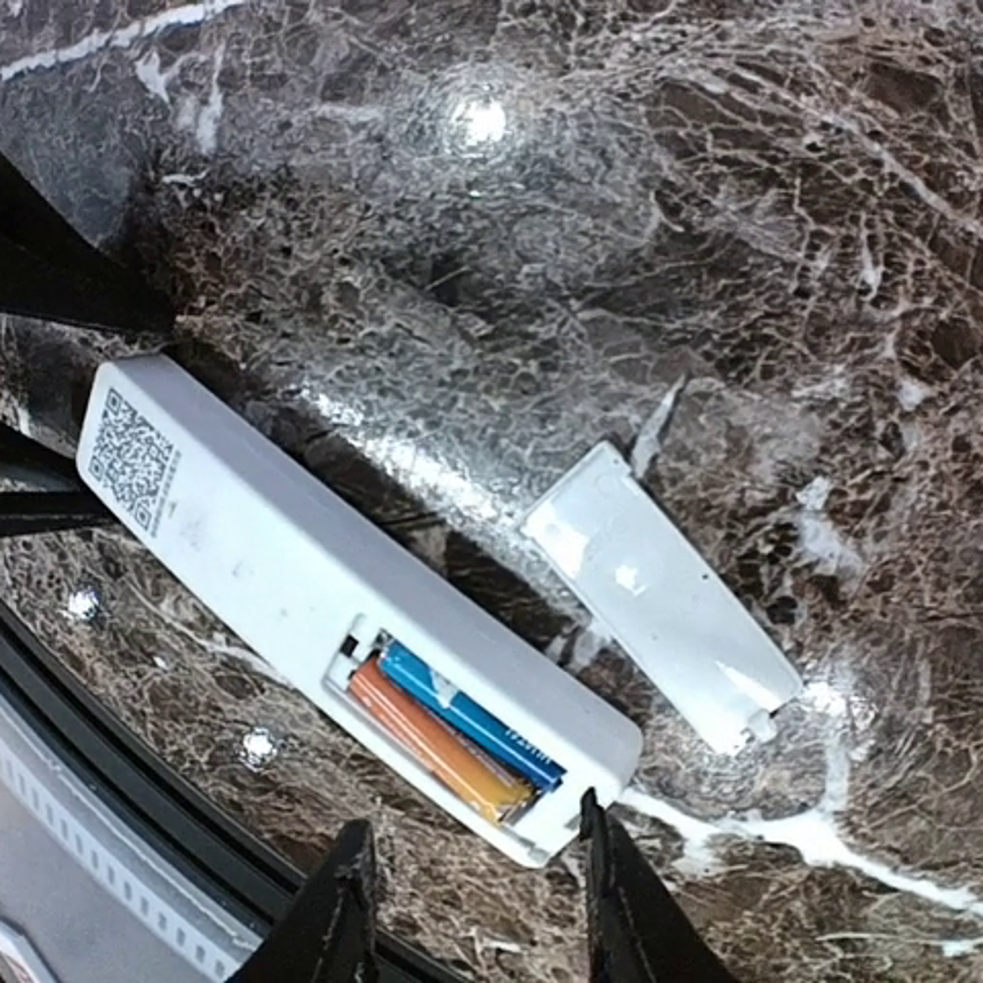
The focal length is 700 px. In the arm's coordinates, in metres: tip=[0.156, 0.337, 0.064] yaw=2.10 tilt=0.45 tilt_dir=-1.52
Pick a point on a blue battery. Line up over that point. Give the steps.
Blue battery: at (426, 687)
Spot straight below the gripper: (552, 735)
Error right in the picture: about -0.026 m
Error up in the picture: about 0.005 m
Picture right, in the arm's axes = (cos(yaw), sin(yaw)) = (cos(2.10), sin(2.10)) = (-0.505, 0.863)
Picture up, in the arm's axes = (-sin(yaw), cos(yaw)) = (-0.863, -0.505)
Move = error right * picture right + error up * picture up = -0.026 * (-0.505, 0.863) + 0.005 * (-0.863, -0.505) = (0.009, -0.025) m
Goal = tip + move = (0.156, 0.337) + (0.009, -0.025) = (0.165, 0.312) m
Length of the move = sqrt(0.009^2 + (-0.025)^2) = 0.027 m
Lined up before moving (within 0.02 m)? 0.027 >= 0.02, so no
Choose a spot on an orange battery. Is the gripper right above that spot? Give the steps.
Orange battery: at (482, 783)
Spot straight below the gripper: (552, 735)
Error right in the picture: about -0.013 m
Error up in the picture: about -0.013 m
Picture right, in the arm's axes = (cos(yaw), sin(yaw)) = (cos(2.10), sin(2.10)) = (-0.505, 0.863)
Picture up, in the arm's axes = (-sin(yaw), cos(yaw)) = (-0.863, -0.505)
Move = error right * picture right + error up * picture up = -0.013 * (-0.505, 0.863) + (-0.013) * (-0.863, -0.505) = (0.018, -0.005) m
Goal = tip + move = (0.156, 0.337) + (0.018, -0.005) = (0.174, 0.332) m
Length of the move = sqrt(0.018^2 + (-0.005)^2) = 0.019 m
Lined up (within 0.02 m)? 0.019 < 0.02, so yes
